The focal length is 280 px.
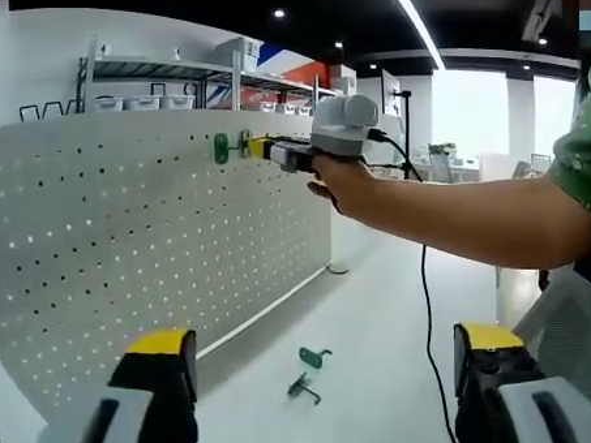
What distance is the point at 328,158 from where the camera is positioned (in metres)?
0.323

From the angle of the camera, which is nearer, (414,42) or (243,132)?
(243,132)

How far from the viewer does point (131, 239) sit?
0.290 metres

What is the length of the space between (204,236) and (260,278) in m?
0.157

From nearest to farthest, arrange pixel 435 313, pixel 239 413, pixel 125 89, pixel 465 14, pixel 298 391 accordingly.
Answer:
pixel 239 413
pixel 298 391
pixel 435 313
pixel 125 89
pixel 465 14

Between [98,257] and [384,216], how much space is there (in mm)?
329

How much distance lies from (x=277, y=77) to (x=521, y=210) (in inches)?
136.30

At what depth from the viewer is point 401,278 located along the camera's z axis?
2.027 feet

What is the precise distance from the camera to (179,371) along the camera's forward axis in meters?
0.075

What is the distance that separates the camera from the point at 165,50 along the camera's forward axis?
7.531ft

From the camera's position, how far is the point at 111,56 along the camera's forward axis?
1.444 m

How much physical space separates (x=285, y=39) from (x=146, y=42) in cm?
232.7

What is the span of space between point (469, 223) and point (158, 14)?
3.313 m

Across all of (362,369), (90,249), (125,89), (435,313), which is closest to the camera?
(90,249)

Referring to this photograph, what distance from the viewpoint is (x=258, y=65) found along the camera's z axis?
3490mm

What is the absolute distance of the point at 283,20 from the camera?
3.327 m

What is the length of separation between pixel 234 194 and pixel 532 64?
243.95 inches

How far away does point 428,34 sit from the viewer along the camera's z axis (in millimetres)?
2814

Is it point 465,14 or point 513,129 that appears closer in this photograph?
point 465,14

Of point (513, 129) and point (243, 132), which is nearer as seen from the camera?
point (243, 132)

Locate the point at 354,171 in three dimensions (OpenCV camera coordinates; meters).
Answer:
(0.068, -0.058, 0.309)

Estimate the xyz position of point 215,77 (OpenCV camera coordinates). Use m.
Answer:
(-0.937, -1.604, 2.726)

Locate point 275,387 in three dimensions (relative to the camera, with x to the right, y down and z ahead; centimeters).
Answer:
(-3.3, 23.7, 34.1)
